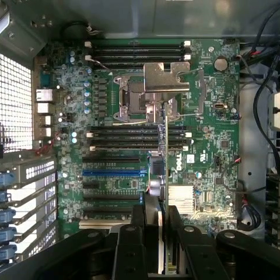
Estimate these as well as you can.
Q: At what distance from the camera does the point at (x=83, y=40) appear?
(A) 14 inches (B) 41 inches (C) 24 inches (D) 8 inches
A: A
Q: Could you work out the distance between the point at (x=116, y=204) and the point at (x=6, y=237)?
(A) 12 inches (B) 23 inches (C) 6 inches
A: C
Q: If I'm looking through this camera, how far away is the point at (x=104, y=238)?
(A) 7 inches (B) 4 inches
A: B
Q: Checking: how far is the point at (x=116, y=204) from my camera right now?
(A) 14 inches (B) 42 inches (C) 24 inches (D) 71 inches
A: A
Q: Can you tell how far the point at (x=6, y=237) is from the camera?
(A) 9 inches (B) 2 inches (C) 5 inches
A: A
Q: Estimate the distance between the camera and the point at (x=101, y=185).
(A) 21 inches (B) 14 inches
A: B
